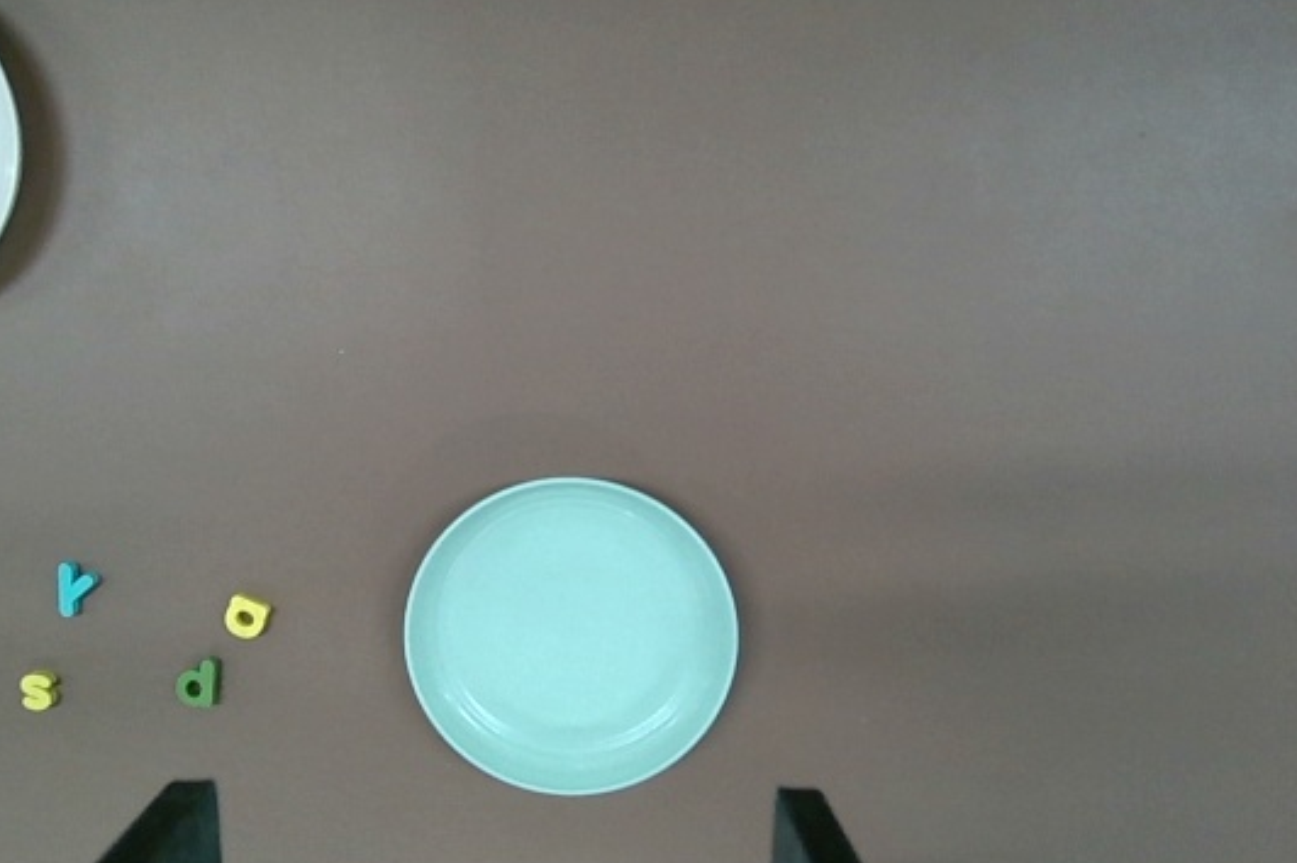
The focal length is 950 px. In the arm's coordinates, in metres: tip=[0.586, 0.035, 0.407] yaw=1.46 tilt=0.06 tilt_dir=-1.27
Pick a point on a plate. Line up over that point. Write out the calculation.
Plate: pixel (569, 620)
Going straight down, the gripper lands at: (581, 467)
Offset right in the picture ≈ -0.009 m
Offset up in the picture ≈ -0.095 m
Picture right, in the arm's axes = (cos(yaw), sin(yaw)) = (cos(1.46), sin(1.46)) = (0.111, 0.994)
Picture up, in the arm's axes = (-sin(yaw), cos(yaw)) = (-0.994, 0.111)
Move = offset right × picture right + offset up × picture up = -0.009 × (0.111, 0.994) + (-0.095) × (-0.994, 0.111) = (0.093, -0.019) m
Goal = tip + move = (0.586, 0.035) + (0.093, -0.019) = (0.679, 0.016) m
Length of the move = √(0.093² + (-0.019)²) = 0.095 m
Lined up already (within 0.02 m)? 0.095 ≥ 0.02, so no
